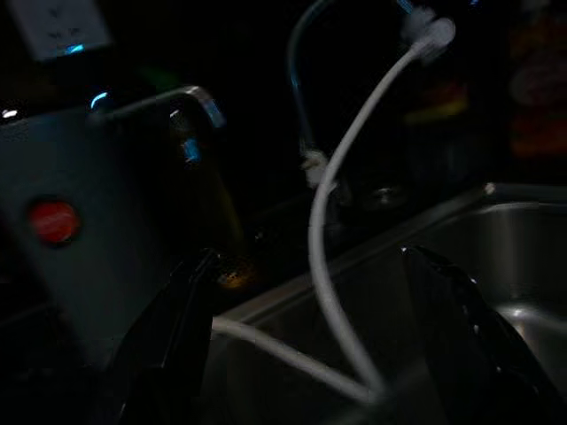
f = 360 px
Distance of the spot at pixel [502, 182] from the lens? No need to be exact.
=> Approximately 0.53 metres.
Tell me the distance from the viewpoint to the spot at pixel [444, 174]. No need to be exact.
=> It's 0.56 metres away.
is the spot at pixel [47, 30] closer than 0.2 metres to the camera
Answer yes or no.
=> No
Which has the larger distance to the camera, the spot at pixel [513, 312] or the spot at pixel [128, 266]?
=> The spot at pixel [513, 312], I'd say.
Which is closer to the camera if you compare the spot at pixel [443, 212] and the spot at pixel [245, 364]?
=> Should be the spot at pixel [245, 364].
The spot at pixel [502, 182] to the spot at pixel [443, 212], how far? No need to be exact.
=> Just about 0.11 metres.
